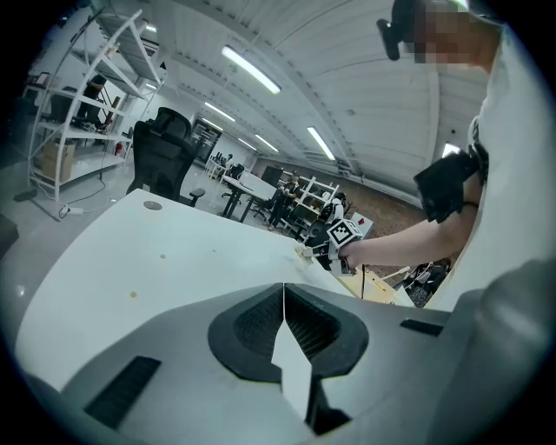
### is the tissue at (305, 250) more distant from the lens than the spot at (378, 219)
No

### From the camera, how far is the spot at (269, 157)?
5.58 meters

### With the spot at (238, 109) as zero, what's the depth of the spot at (272, 139)?
1.19 meters

### Report the depth value at the spot at (197, 136).
4.66 meters

### please estimate depth for the spot at (311, 213)
4.00 meters

### What's the depth to the spot at (330, 176)?
4.46 meters

### Estimate, in the real 3D scene, the distance from the tissue at (305, 250) to the spot at (197, 136).
6.83 meters

